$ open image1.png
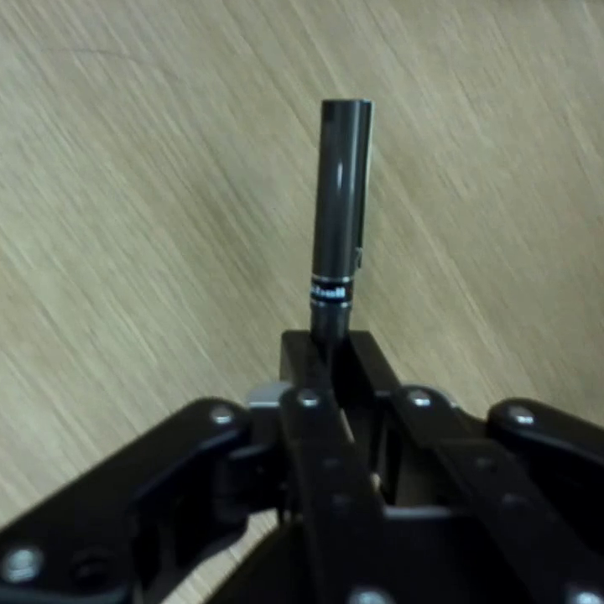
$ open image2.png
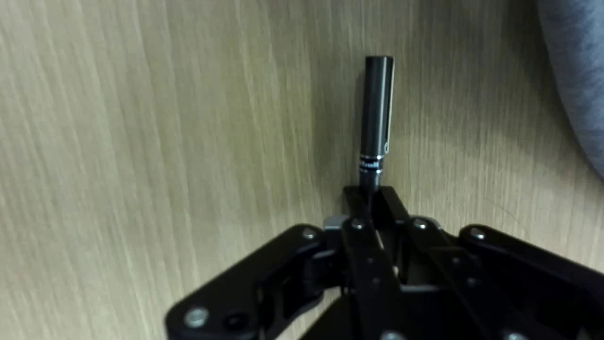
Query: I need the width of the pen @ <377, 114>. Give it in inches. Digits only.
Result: 0.5
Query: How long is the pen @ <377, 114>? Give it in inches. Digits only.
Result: 2.5
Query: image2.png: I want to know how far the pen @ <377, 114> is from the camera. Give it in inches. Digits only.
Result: 5.6
